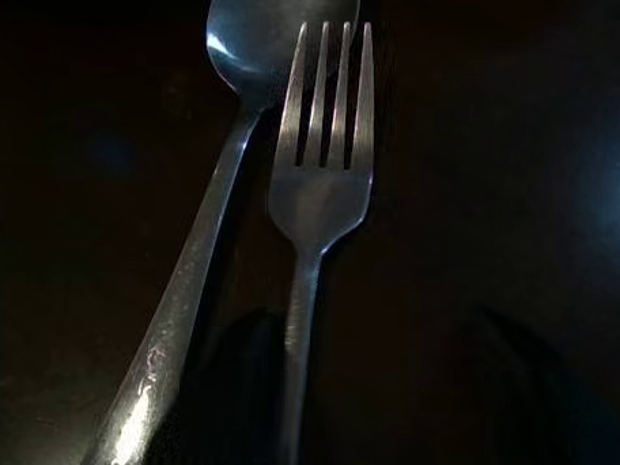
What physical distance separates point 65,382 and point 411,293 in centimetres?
7.0

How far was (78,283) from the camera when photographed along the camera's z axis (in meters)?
0.116

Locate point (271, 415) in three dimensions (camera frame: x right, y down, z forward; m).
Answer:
(-0.006, 0.029, 0.085)

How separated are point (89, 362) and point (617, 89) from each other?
0.440 ft

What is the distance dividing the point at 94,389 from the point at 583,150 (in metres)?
0.118

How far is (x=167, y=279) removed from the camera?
0.114 meters

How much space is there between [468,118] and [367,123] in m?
0.027

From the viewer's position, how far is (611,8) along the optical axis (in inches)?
5.60

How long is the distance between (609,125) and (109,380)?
0.405 ft

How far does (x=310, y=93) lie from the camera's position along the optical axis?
0.127 metres

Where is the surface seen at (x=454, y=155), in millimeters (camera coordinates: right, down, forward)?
(33, -17, 126)

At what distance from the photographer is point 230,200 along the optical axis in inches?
4.64

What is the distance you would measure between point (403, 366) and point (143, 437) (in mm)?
47

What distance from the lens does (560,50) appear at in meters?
0.138

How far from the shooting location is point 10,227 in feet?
0.411

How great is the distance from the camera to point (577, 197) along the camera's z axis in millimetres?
121

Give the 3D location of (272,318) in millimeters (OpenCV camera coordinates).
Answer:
(-7, 16, 104)

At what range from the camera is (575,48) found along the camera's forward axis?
138 mm
